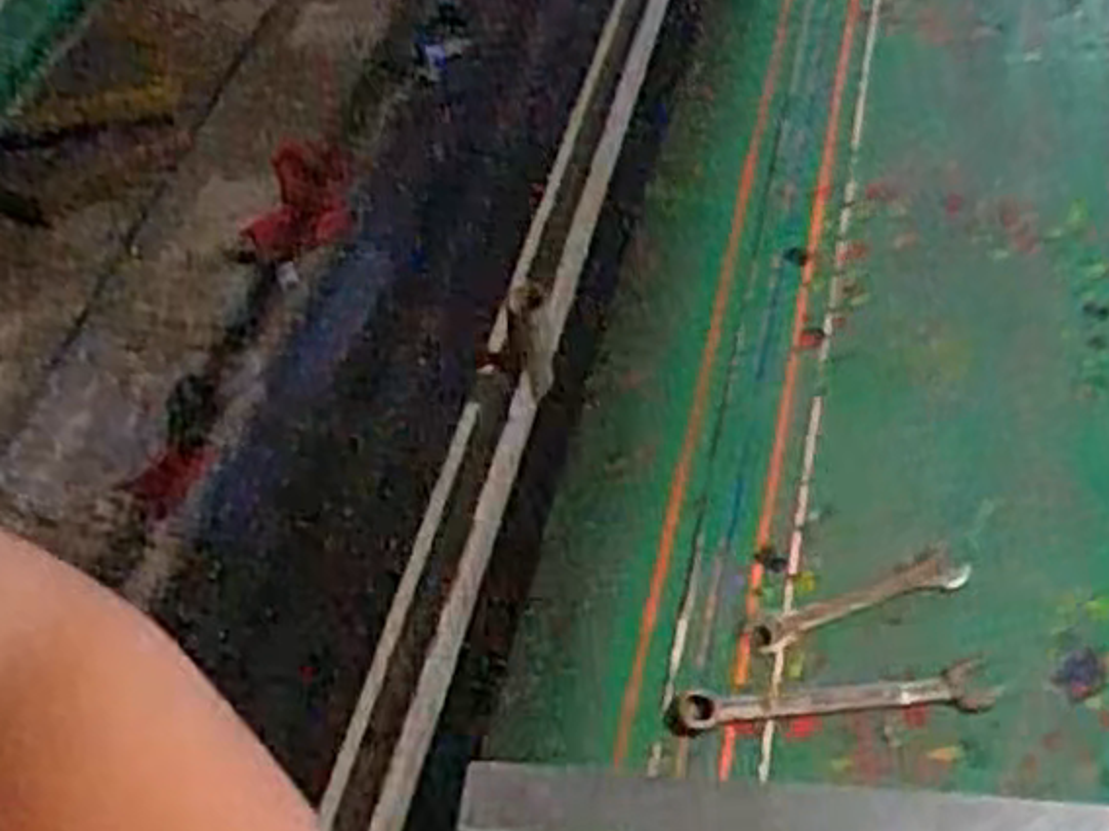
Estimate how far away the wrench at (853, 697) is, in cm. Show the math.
Edge pixels: (667, 715), (996, 688)
Real span parallel to the image plane ≈ 15.0 cm
Span in pixels = √((996 - 667)² + (715 - 688)²) = 330 px
Focal length ≈ 1400 px
Depth = focal length × real span / span in pixels = 1400 × 15.0 / 330 = 63.6 cm
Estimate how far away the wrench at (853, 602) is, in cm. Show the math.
Edge pixels: (752, 636), (969, 561)
Real span parallel to the image plane ≈ 11.0 cm
Span in pixels = √((969 - 752)² + (636 - 561)²) = 230 px
Depth = focal length × real span / span in pixels = 1400 × 11.0 / 230 = 67.0 cm
